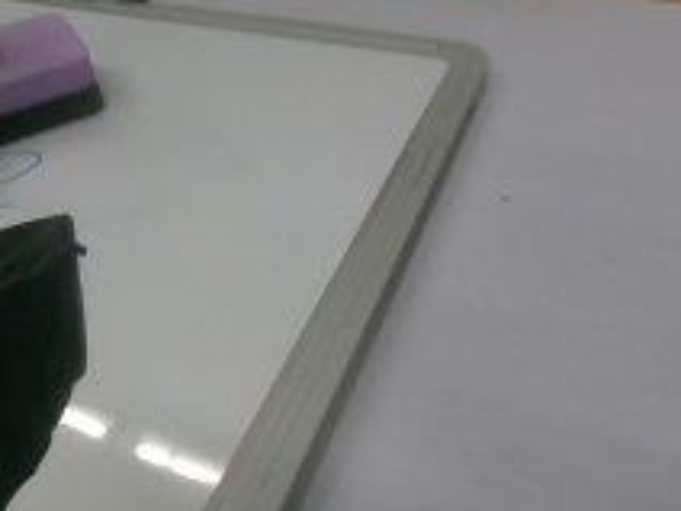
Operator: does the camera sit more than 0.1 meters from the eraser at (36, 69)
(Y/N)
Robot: Y
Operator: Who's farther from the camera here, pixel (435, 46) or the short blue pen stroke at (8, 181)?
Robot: Pixel (435, 46)
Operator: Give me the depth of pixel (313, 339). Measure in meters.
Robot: ~0.201 meters
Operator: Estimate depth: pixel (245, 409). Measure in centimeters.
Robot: ~19.1 centimeters
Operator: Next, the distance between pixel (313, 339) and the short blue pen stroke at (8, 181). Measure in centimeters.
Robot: ~14.7 centimeters
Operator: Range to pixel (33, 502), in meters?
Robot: ~0.174 meters
